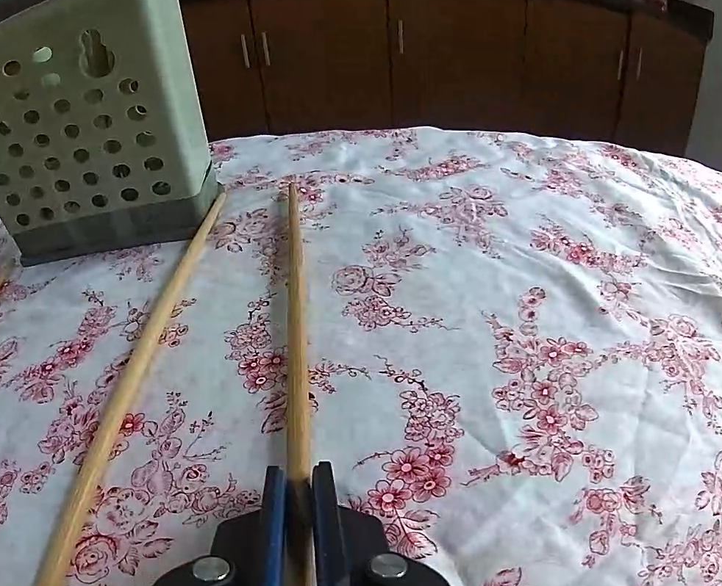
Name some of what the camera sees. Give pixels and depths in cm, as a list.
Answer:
- single chopstick (297, 330): 16.9 cm

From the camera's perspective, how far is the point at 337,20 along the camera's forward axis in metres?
1.123

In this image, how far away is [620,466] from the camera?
12.5cm

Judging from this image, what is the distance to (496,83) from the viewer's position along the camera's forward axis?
1.265 m

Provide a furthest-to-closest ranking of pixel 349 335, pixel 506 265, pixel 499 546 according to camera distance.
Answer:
pixel 506 265, pixel 349 335, pixel 499 546

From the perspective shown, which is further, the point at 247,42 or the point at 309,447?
the point at 247,42

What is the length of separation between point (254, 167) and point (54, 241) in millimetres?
135

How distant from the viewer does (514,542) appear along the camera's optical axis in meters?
0.109

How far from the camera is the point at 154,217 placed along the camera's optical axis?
0.718 feet

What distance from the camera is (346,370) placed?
157 mm

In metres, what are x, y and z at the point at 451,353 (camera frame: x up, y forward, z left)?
(-0.021, 0.164, -0.034)

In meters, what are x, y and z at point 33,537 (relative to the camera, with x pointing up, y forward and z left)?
(-0.076, 0.102, 0.105)

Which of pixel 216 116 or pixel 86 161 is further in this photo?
pixel 216 116

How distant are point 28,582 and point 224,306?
0.133 meters

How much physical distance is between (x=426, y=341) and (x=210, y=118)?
132.7cm

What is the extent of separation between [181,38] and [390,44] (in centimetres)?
117.2

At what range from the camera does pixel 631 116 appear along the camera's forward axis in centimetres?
130.6

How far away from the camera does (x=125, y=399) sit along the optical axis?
14.4cm
